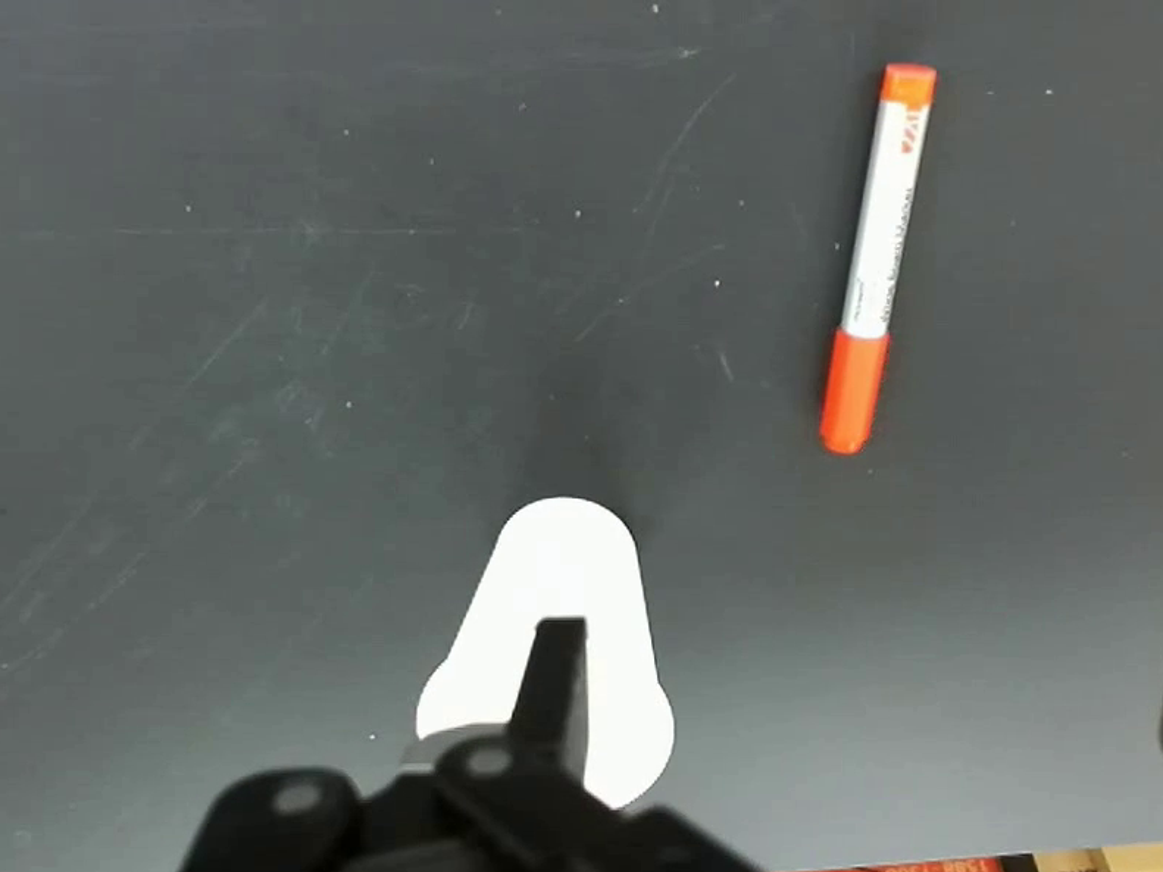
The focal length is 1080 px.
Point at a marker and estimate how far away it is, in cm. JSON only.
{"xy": [909, 78], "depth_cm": 34.6}
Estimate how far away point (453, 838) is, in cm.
11.1
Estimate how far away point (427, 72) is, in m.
0.36
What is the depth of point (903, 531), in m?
0.46
